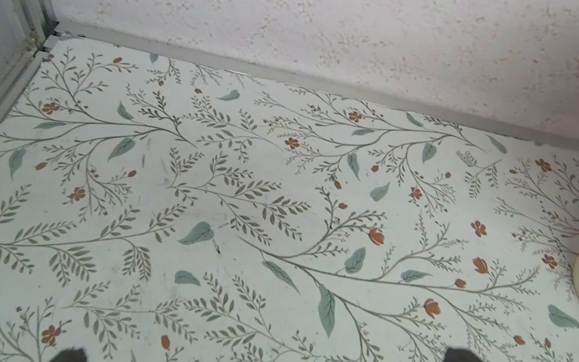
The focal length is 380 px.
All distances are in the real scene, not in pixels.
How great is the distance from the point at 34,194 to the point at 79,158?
4.9cm

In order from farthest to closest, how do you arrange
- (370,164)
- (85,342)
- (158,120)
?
(370,164)
(158,120)
(85,342)

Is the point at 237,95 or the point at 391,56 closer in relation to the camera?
the point at 237,95

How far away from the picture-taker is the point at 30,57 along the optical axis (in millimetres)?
450

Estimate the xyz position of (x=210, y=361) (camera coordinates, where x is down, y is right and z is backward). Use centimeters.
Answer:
(13.0, -6.3, -29.9)

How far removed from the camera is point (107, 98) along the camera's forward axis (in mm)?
404

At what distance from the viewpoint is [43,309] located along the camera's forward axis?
290mm

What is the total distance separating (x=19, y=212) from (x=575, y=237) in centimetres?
56.1

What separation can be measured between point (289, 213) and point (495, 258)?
214 millimetres

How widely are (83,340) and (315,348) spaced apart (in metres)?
0.181

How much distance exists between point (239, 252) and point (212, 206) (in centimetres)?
5.2

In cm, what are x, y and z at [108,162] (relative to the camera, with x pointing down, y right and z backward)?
(-1.8, -18.2, -36.5)

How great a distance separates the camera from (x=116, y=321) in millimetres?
298

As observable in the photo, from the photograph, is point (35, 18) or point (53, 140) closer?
point (53, 140)

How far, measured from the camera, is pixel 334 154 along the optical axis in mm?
429

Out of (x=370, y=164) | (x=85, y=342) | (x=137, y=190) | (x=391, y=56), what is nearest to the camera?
(x=85, y=342)

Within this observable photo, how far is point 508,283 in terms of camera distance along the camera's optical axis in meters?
0.392

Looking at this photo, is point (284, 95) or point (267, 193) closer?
point (267, 193)

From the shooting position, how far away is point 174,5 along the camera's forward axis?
1.472ft

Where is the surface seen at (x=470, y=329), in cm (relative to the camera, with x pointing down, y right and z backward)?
(12.3, 16.0, -35.9)

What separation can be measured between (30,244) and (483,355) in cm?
39.9

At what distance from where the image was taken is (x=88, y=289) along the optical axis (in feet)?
1.000

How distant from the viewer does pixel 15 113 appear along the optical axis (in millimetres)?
371
